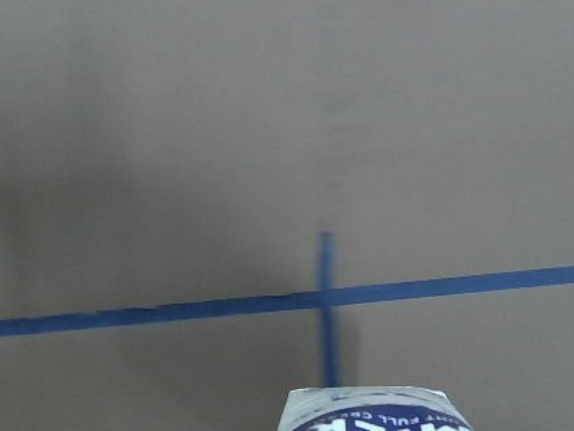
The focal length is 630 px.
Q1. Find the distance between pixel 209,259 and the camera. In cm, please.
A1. It's 36.4 centimeters away.

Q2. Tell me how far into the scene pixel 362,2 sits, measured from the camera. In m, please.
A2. 0.368 meters, roughly.

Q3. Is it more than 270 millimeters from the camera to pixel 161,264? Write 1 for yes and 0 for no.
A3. 1

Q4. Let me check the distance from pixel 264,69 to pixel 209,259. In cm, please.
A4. About 11.3 centimeters, straight-line.

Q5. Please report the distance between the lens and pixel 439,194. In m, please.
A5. 0.356 meters, roughly.

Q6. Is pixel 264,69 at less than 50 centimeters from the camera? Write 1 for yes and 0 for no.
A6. 1

